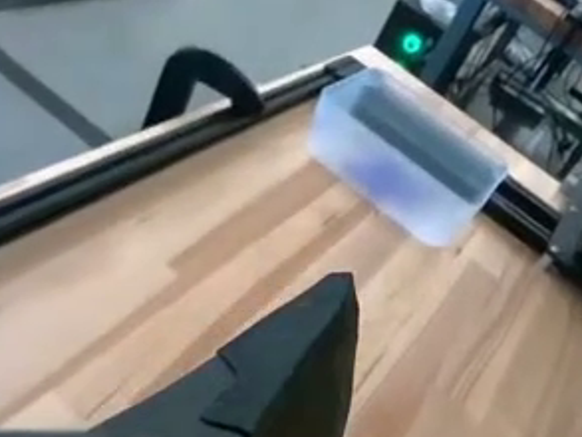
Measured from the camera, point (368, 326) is 0.505 meters away.
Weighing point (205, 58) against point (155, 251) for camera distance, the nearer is point (155, 251).
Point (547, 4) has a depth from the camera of 1.520 meters.
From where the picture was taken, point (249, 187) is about 0.572 meters away.
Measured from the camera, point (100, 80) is 2.079 meters away.
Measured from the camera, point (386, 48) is 2.291 meters away.
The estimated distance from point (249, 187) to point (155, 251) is 0.117 meters.
